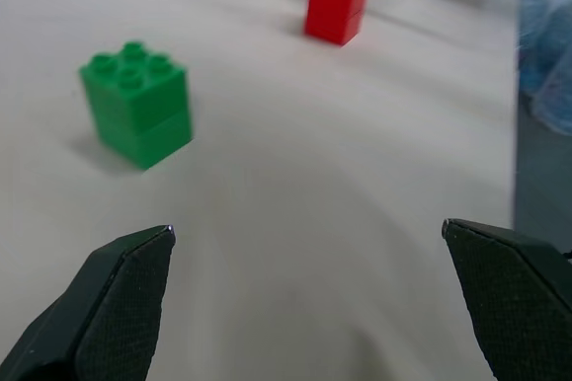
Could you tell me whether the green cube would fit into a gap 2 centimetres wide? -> nope
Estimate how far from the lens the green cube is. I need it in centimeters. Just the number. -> 16.2
